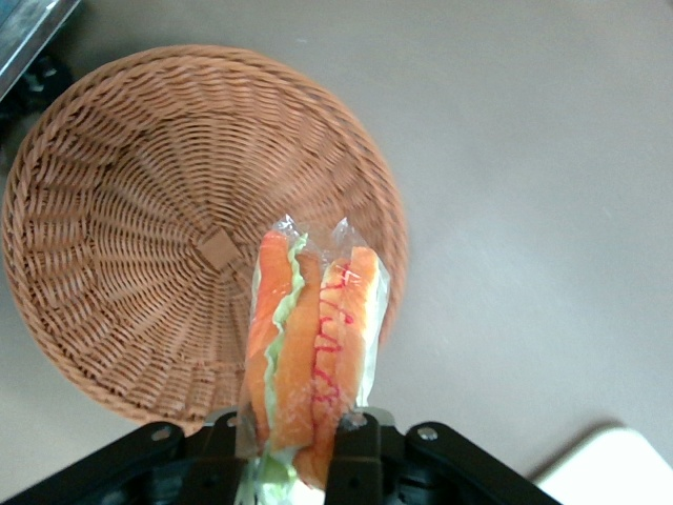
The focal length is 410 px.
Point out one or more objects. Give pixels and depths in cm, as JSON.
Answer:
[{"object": "sandwich", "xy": [315, 337], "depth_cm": 12.4}, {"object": "round reddish-brown basket", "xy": [137, 243], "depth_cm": 33.1}, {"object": "cream-beige tray", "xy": [621, 467], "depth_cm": 40.9}]

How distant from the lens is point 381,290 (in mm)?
155

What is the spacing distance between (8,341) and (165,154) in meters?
0.23

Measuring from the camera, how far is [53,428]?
380mm

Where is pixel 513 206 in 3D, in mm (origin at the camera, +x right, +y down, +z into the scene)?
(152, -45, 355)

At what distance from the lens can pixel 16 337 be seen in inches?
14.16

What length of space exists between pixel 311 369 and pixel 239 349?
10.10 inches

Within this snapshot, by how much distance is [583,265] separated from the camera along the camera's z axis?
0.37m

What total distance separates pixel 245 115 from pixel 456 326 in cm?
25.8

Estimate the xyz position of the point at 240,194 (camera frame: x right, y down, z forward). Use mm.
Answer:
(-79, -51, 326)

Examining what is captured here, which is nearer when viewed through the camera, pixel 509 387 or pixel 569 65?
pixel 569 65

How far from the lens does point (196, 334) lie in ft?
1.15

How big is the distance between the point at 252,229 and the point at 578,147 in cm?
28.5

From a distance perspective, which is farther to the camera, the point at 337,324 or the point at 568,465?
the point at 568,465

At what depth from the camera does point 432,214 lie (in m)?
0.35

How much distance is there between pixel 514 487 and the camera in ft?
0.29

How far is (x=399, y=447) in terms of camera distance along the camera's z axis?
0.11m

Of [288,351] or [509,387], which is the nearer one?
[288,351]
